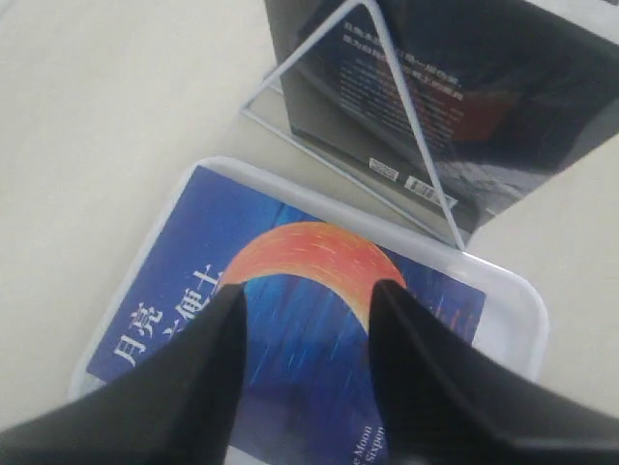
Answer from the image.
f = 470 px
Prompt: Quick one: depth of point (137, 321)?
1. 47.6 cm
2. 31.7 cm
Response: 2

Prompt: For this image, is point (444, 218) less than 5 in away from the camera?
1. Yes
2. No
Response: 2

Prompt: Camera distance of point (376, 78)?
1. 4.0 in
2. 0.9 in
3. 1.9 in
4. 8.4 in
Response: 4

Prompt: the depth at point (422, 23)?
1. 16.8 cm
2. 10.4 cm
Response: 1

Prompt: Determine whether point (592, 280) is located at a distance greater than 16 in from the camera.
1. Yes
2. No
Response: 2

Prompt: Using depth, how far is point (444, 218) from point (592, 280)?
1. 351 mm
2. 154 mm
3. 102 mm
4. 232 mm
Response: 3

